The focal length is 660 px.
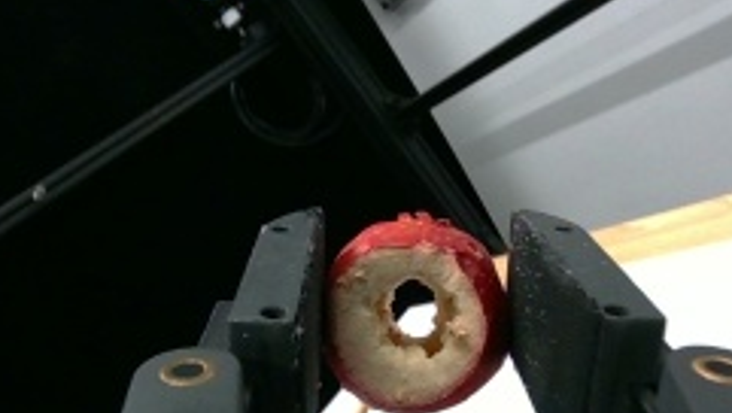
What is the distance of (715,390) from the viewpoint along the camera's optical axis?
6.5 centimetres

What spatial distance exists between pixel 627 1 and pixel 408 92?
0.531 meters

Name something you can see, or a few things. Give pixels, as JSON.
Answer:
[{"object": "cored red fruit ring", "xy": [417, 314]}]

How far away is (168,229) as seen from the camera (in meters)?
1.380

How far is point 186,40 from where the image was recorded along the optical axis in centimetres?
148.5

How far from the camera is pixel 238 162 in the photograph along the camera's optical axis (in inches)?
59.18

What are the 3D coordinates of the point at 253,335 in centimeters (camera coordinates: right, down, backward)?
(-1.3, 1.5, -7.3)

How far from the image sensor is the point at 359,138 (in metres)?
1.673

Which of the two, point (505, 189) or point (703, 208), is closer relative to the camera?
point (703, 208)

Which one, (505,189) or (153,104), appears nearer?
(153,104)

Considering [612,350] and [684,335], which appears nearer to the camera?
[612,350]

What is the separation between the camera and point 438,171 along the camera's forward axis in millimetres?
1652

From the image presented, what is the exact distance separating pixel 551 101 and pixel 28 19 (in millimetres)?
1187

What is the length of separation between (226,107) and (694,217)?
47.14 inches

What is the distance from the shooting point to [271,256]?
0.298ft

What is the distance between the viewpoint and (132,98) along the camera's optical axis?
4.557 ft

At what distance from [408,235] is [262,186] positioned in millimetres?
1449

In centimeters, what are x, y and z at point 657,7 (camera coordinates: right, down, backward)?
(61.4, -41.8, -140.0)
